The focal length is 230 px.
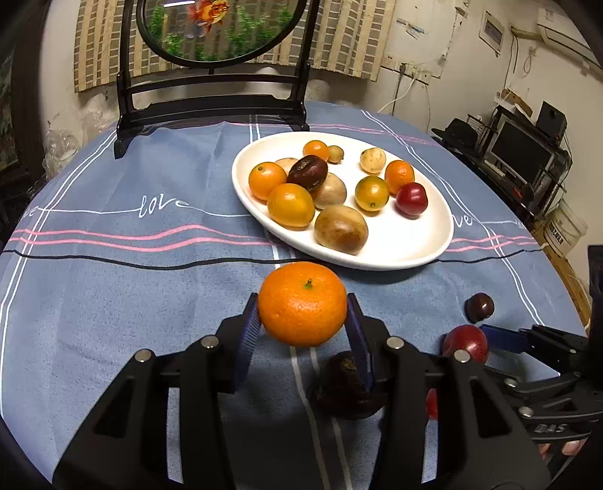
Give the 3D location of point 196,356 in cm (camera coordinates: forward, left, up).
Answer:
(6.7, 3.7, -4.1)

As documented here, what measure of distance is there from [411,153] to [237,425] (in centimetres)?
48.8

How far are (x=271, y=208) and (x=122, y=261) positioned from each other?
13.9 cm

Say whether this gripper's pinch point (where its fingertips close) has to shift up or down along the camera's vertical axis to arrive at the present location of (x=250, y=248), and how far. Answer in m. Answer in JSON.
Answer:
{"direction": "up", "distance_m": 0.028}

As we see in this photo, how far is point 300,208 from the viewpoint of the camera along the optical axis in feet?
0.616

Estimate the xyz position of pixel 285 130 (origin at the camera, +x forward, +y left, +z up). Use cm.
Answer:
(40.5, 3.0, 20.4)

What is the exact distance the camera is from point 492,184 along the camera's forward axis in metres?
0.808

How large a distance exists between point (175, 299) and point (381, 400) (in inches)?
5.92

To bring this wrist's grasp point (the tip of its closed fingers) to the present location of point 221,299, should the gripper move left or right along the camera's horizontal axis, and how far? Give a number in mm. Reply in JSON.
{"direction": "left", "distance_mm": 56}

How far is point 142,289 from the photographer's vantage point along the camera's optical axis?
0.143 m

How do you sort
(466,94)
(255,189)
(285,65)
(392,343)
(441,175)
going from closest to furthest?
1. (392,343)
2. (255,189)
3. (441,175)
4. (285,65)
5. (466,94)

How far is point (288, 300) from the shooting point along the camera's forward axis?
3.81 inches

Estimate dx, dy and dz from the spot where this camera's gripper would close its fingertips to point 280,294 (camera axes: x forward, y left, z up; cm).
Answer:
(-3.1, 0.9, 1.1)

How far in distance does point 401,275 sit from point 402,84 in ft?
3.997

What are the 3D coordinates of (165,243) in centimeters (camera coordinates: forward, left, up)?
(17.4, 11.7, -0.4)

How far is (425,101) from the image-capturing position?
102.1 centimetres

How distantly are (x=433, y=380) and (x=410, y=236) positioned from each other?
0.628 ft

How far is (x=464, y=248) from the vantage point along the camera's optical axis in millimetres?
237

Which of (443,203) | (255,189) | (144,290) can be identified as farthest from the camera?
(443,203)

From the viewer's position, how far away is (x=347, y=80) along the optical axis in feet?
2.984

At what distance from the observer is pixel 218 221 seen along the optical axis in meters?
0.205

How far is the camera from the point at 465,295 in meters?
0.186

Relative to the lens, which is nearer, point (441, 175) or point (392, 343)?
point (392, 343)

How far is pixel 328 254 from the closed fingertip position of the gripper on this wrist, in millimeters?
40

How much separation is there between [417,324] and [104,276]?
25.9 centimetres

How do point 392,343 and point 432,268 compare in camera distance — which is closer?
point 392,343

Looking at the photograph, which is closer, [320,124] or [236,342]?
[236,342]
